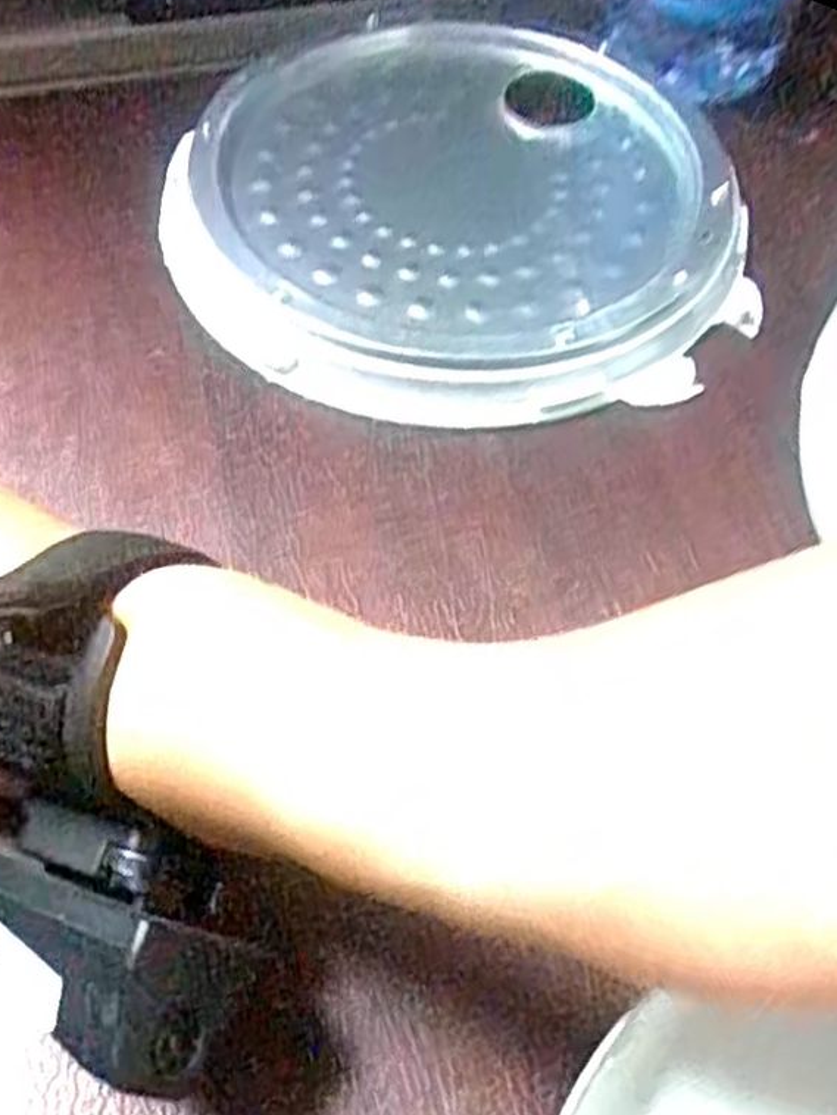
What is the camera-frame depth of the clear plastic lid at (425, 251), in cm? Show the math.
Opposite edges: (159, 225), (749, 225)
Actual size across the line of sight ≈ 21.1 cm
Apparent size = 749 - 159 = 590 px
Focal length ≈ 1090 px
Distance from the camera = focal length * actual size / apparent size = 1090 * 21.1 / 590 = 39.0 cm
